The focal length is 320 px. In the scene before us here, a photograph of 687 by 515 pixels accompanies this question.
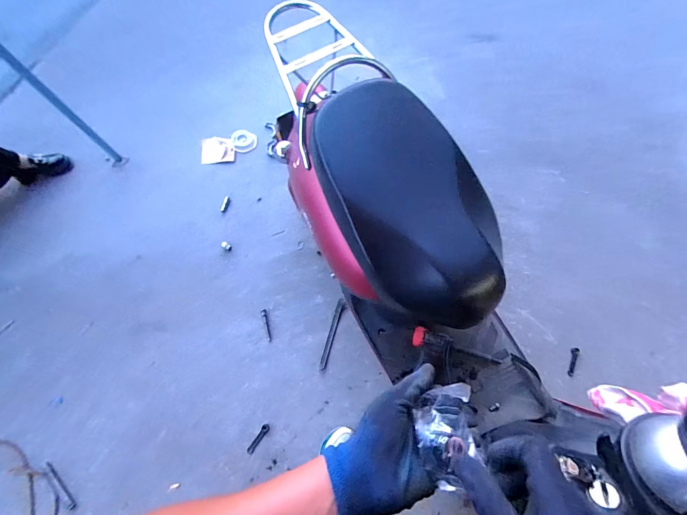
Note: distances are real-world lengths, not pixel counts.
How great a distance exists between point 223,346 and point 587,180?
164.5 cm

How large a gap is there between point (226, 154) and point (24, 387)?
1052mm

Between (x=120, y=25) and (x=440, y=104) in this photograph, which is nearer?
(x=120, y=25)

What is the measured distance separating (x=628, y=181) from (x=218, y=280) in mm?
1758

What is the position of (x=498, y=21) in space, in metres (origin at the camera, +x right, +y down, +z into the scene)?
(0.692, -1.056, 1.444)

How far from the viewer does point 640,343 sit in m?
1.20

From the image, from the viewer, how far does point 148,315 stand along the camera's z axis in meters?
1.23

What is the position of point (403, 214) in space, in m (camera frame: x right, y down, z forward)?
(0.127, -0.090, 0.681)

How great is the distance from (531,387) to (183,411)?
1.11 metres

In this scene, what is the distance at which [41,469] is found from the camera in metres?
0.99

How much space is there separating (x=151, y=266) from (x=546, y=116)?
1.81 m

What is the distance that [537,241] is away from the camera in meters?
1.33

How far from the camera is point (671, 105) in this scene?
142.8 cm

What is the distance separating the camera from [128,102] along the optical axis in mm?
1224

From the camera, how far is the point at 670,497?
1.279 feet

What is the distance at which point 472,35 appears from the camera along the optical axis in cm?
147.6

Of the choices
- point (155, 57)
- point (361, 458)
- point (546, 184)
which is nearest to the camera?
point (361, 458)

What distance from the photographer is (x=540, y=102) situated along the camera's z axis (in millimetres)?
1443

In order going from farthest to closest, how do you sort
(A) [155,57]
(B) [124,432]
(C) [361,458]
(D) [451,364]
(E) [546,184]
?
(E) [546,184] → (A) [155,57] → (B) [124,432] → (D) [451,364] → (C) [361,458]

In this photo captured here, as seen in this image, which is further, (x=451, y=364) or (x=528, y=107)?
(x=528, y=107)

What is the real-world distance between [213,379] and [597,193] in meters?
1.71

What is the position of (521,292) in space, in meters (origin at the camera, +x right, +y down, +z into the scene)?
(0.698, 0.136, 1.267)
